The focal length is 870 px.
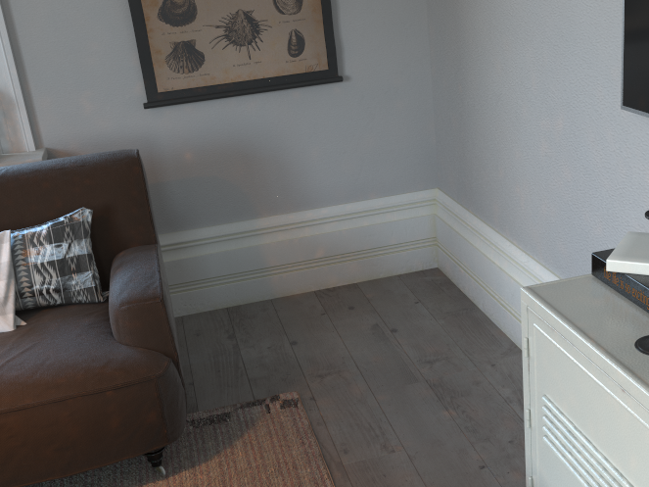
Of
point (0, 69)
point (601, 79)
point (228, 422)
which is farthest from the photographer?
point (0, 69)

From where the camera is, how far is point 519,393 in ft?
9.06

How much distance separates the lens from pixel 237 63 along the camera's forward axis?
3431mm

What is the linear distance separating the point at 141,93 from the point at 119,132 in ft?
0.57

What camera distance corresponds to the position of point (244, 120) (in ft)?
11.6

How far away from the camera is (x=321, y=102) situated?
358cm

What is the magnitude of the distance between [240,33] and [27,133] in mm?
883

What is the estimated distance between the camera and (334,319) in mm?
3470

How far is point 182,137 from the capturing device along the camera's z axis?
3505mm

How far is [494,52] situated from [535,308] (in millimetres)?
1528

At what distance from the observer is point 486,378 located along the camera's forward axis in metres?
2.88

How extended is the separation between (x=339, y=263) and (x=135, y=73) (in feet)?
3.75

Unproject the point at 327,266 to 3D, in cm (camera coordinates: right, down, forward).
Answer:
(1, 10, 376)

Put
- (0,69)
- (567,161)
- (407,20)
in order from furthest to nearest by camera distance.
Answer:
1. (407,20)
2. (0,69)
3. (567,161)

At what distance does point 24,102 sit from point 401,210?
1.57 meters

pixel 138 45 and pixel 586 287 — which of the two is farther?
pixel 138 45

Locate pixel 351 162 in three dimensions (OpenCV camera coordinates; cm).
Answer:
(12, -34, 369)

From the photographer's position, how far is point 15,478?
7.67ft

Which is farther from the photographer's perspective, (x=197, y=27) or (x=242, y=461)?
(x=197, y=27)

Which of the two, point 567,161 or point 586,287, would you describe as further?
point 567,161

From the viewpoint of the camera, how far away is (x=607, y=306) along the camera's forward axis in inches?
61.7

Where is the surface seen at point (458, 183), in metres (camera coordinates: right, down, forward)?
(0.55, -0.24, 3.53)

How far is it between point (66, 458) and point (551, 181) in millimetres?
1626
